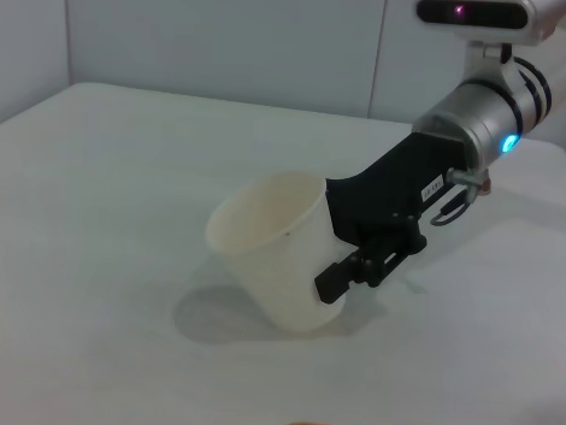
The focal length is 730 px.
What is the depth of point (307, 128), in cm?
82.3
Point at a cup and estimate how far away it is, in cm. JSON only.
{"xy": [270, 223], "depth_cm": 46.1}
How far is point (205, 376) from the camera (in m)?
0.415
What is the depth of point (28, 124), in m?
0.763
